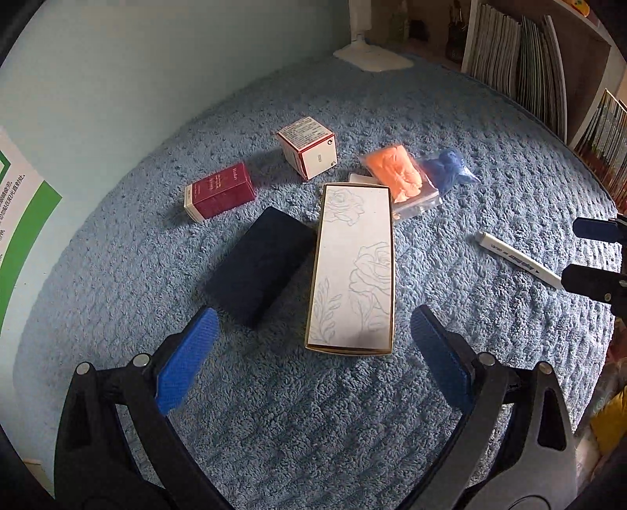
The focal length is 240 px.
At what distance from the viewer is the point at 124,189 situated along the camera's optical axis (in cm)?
28.1

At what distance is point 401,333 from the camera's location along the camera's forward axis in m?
0.158

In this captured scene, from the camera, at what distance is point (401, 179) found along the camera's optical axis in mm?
195

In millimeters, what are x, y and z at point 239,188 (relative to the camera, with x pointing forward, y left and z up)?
(210, 69, 52)

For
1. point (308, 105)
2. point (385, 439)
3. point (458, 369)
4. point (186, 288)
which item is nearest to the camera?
point (458, 369)

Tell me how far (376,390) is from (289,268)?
4.28 inches

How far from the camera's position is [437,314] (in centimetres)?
16.1

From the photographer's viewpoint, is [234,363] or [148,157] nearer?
[234,363]

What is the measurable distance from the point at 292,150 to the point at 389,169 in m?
0.088

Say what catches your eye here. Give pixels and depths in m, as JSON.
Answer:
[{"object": "dark red box", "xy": [221, 190], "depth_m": 0.205}, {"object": "white cube box", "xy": [309, 147], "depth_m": 0.197}, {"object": "white marker", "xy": [517, 261], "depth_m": 0.163}]

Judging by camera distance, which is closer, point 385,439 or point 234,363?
point 385,439

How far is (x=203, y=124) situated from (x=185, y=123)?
0.048m

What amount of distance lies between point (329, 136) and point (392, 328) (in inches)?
6.49

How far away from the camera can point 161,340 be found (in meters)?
0.174

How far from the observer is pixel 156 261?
213 mm

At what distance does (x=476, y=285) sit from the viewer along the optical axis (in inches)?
6.50

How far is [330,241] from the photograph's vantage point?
0.145m

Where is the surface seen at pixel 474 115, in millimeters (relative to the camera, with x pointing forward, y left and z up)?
(258, -234, 189)
